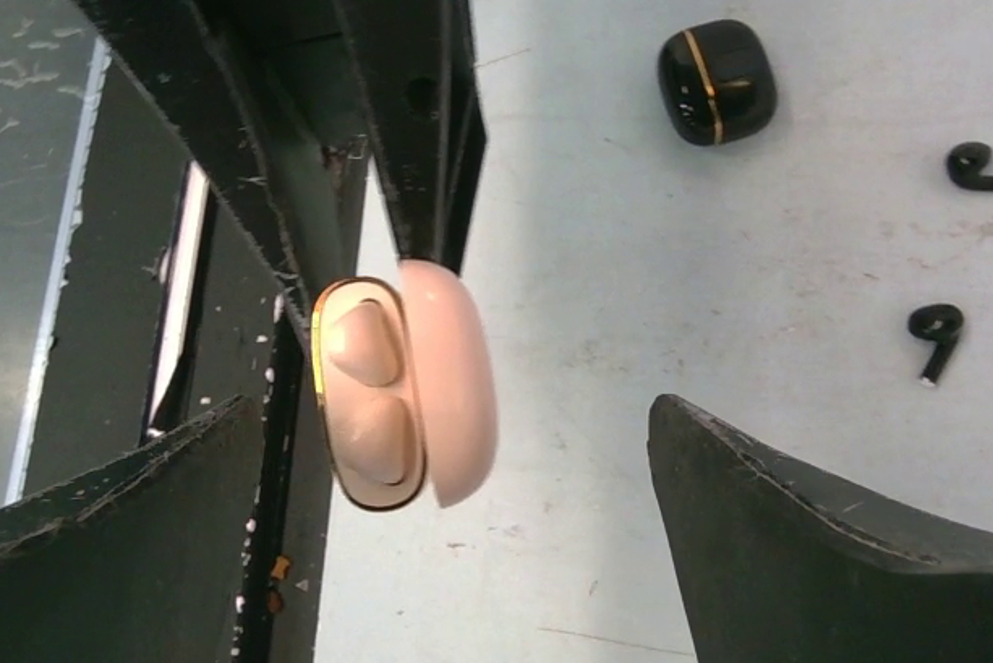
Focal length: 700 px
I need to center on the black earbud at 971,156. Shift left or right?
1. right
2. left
1
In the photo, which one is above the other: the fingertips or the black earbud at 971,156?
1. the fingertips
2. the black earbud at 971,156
2
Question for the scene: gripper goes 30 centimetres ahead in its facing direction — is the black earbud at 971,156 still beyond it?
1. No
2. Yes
1
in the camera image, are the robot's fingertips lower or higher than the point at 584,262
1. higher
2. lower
2
